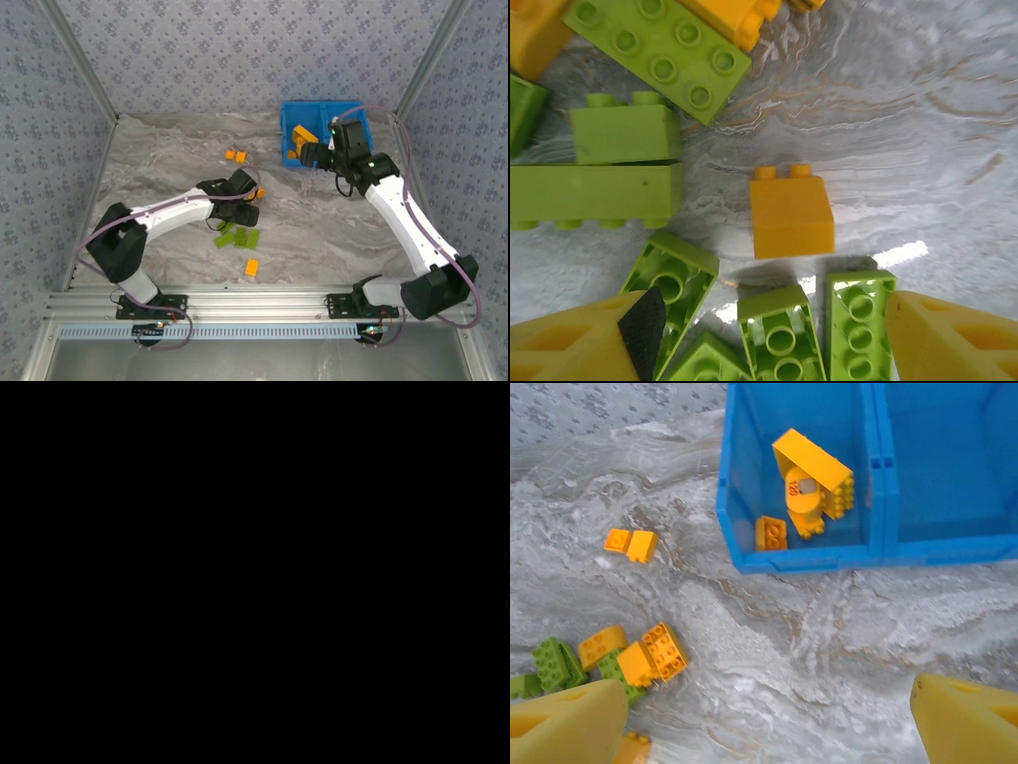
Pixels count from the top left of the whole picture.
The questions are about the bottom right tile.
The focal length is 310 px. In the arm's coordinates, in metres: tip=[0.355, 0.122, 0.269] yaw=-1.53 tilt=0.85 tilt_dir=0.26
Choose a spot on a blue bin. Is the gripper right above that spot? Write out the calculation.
Blue bin: pixel (796, 562)
Spot straight below the gripper: (827, 694)
Gap right in the picture ≈ -0.018 m
Gap up in the picture ≈ 0.131 m
Picture right, in the arm's axes = (cos(yaw), sin(yaw)) = (cos(-1.53), sin(-1.53)) = (0.041, -0.999)
Picture up, in the arm's axes = (-sin(yaw), cos(yaw)) = (0.999, 0.041)
Move = gap right × picture right + gap up × picture up = -0.018 × (0.041, -0.999) + 0.131 × (0.999, 0.041) = (0.130, 0.023) m
New position = tip + move = (0.355, 0.122) + (0.130, 0.023) = (0.485, 0.145) m
Distance to move = √(0.130² + 0.023²) = 0.132 m
Lined up (within 0.02 m)? 0.132 ≥ 0.02, so no
